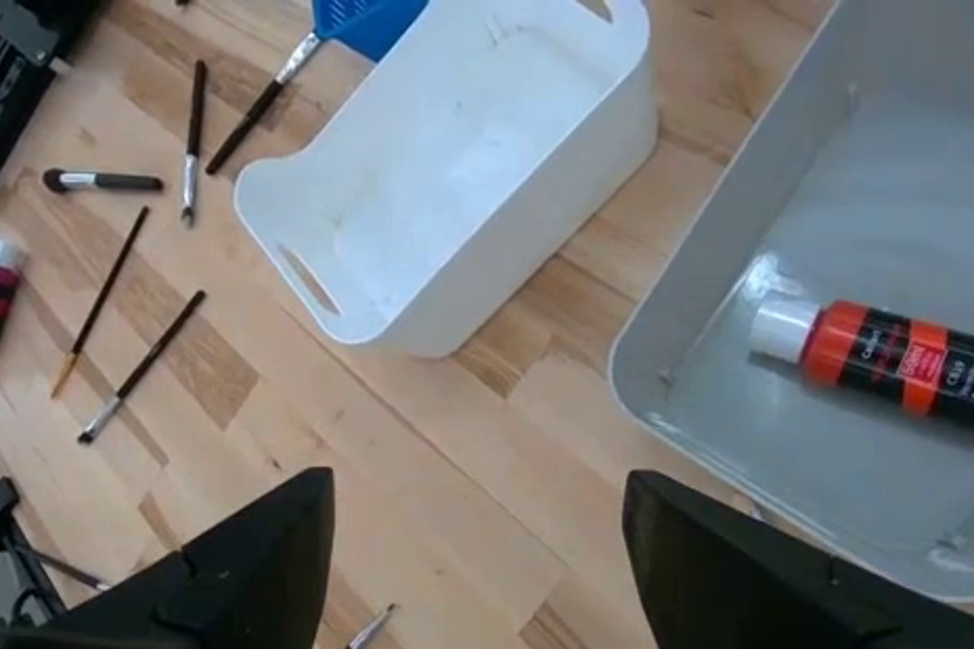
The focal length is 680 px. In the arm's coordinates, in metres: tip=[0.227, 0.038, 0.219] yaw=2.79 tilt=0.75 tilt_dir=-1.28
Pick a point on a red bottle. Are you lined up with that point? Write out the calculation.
Red bottle: at (958, 377)
Spot straight below the gripper: (692, 522)
Offset right in the picture ≈ 0.100 m
Offset up in the picture ≈ 0.050 m
Picture right, in the arm's axes = (cos(yaw), sin(yaw)) = (cos(2.79), sin(2.79)) = (-0.939, 0.344)
Picture up, in the arm's axes = (-sin(yaw), cos(yaw)) = (-0.344, -0.939)
Move = offset right × picture right + offset up × picture up = 0.100 × (-0.939, 0.344) + 0.050 × (-0.344, -0.939) = (-0.111, -0.013) m
Target = tip + move = (0.227, 0.038) + (-0.111, -0.013) = (0.116, 0.025) m
Distance to move = √((-0.111)² + (-0.013)²) = 0.112 m
Lined up (within 0.02 m)? 0.112 ≥ 0.02, so no
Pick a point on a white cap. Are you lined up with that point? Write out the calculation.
White cap: at (786, 315)
Spot straight below the gripper: (692, 522)
Offset right in the picture ≈ 0.047 m
Offset up in the picture ≈ 0.083 m
Picture right, in the arm's axes = (cos(yaw), sin(yaw)) = (cos(2.79), sin(2.79)) = (-0.939, 0.344)
Picture up, in the arm's axes = (-sin(yaw), cos(yaw)) = (-0.344, -0.939)
Move = offset right × picture right + offset up × picture up = 0.047 × (-0.939, 0.344) + 0.083 × (-0.344, -0.939) = (-0.073, -0.062) m
Target = tip + move = (0.227, 0.038) + (-0.073, -0.062) = (0.154, -0.024) m
Distance to move = √((-0.073)² + (-0.062)²) = 0.096 m
Lined up (within 0.02 m)? 0.096 ≥ 0.02, so no
